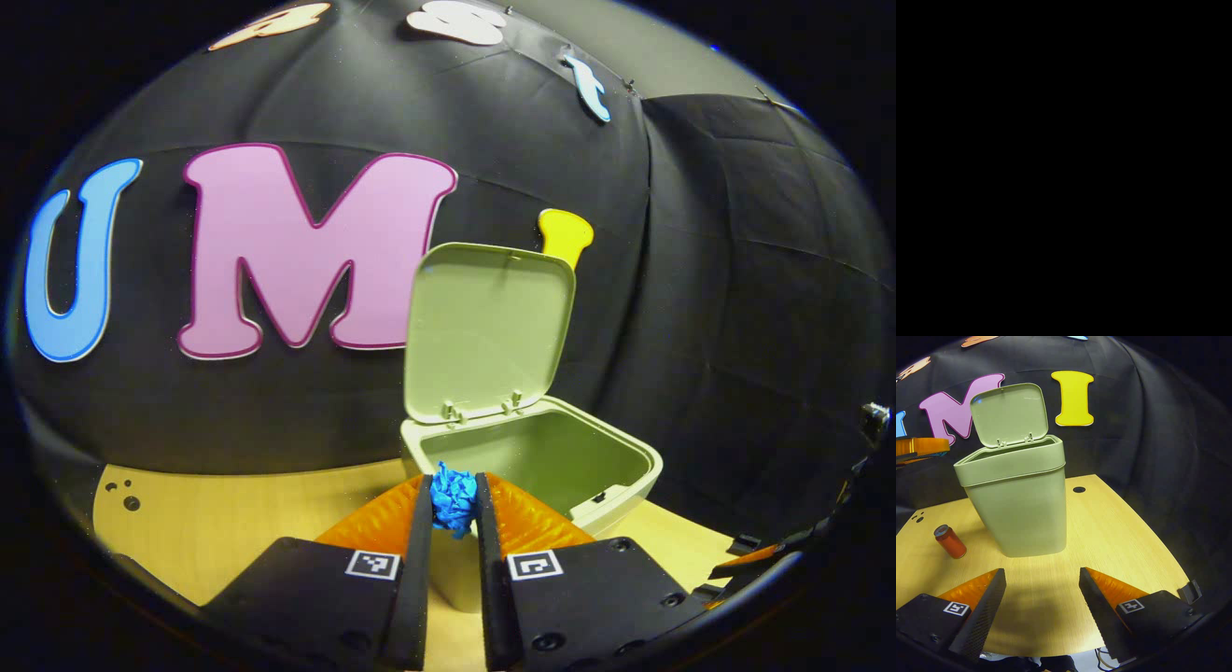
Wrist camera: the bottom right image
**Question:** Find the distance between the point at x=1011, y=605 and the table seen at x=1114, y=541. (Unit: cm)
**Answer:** Roughly 31.0 cm in a straight line.

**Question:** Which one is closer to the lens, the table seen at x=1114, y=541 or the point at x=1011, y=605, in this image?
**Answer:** That would be the point at x=1011, y=605.

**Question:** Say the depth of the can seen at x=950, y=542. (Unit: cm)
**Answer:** The depth is 30.4 cm.

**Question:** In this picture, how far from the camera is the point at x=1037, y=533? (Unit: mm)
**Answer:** Depth: 300 mm.

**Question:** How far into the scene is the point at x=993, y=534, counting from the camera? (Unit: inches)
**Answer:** 11.5 in from the camera.

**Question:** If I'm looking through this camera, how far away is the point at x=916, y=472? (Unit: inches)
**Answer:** Approximately 16.8 in.

